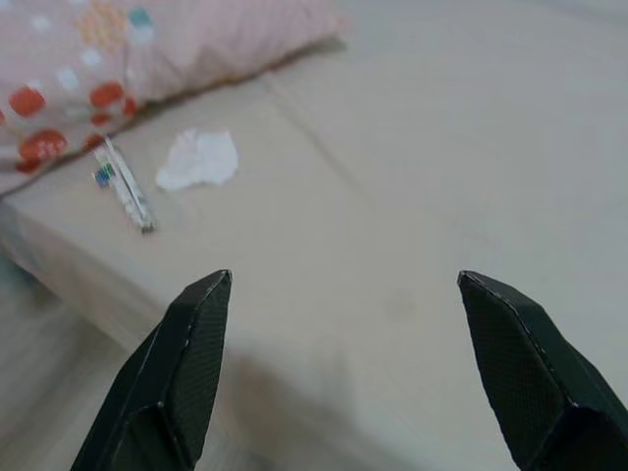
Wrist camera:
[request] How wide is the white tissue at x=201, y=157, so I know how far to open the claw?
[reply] Maybe 8.6 cm.
